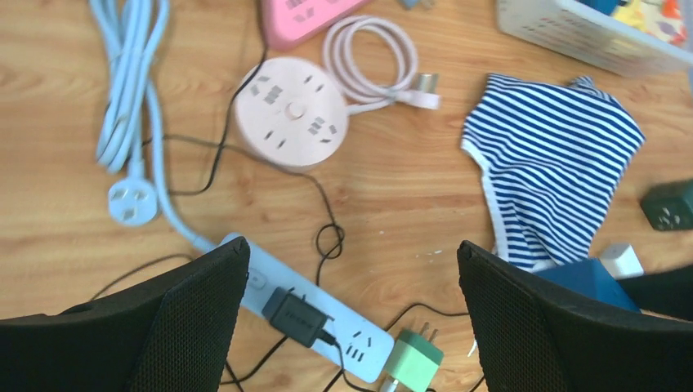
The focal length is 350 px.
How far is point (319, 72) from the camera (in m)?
0.325
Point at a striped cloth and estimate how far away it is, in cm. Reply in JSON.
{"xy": [552, 138], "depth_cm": 43.6}
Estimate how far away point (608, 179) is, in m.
0.444
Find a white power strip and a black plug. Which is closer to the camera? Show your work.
White power strip: at (367, 343), depth ≈ 30.3 cm
Black plug: at (297, 318), depth ≈ 24.0 cm
Depths: 24.0 < 30.3
Closer: black plug
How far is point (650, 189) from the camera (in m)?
0.533
